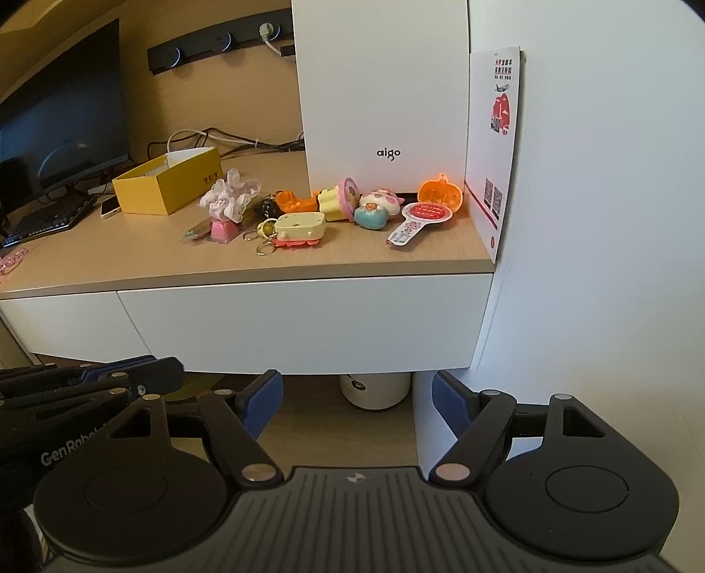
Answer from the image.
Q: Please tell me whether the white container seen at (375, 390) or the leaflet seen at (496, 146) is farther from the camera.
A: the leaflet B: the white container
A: B
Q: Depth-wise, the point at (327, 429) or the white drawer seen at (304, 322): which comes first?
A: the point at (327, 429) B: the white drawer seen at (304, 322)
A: B
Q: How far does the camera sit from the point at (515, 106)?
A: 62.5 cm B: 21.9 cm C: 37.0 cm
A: B
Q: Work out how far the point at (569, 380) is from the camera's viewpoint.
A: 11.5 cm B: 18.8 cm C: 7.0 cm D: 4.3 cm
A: B
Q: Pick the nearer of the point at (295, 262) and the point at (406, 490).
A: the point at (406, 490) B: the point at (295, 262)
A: A
